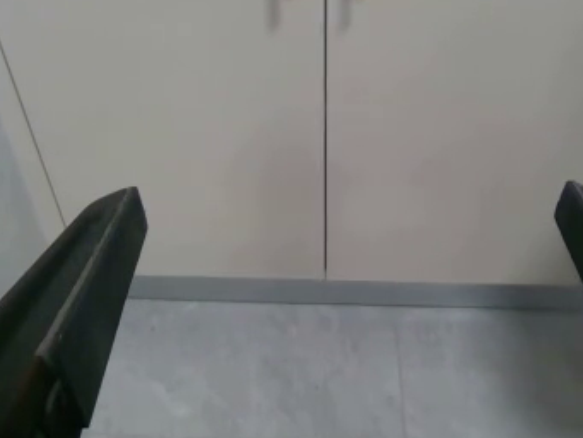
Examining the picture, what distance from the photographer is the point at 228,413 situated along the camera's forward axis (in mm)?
907

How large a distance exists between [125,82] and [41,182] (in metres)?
0.234

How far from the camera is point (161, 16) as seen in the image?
0.688 meters

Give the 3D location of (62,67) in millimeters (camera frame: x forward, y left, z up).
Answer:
(743, 300, 198)

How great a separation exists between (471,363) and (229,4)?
2.284ft

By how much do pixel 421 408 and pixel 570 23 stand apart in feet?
1.981

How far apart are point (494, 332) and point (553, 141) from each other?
15.82 inches

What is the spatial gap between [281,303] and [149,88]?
50.2cm

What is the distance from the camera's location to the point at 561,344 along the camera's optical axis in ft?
3.182

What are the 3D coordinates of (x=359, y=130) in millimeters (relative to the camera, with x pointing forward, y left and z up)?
(765, -94, 121)

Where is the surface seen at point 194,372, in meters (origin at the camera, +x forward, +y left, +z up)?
(0.969, 0.169, -0.266)

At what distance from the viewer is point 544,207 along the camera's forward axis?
0.814 meters

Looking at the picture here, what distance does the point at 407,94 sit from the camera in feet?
2.380

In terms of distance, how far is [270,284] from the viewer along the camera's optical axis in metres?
1.042

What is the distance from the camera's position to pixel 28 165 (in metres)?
0.844

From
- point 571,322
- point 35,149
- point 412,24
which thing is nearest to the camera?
point 412,24

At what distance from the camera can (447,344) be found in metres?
0.985

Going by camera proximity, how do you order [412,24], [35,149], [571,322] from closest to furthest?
[412,24]
[35,149]
[571,322]

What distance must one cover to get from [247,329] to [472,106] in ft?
1.867

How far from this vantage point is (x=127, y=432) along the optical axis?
0.889 m

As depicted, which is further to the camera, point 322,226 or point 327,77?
point 322,226

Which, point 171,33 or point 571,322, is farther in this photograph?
point 571,322
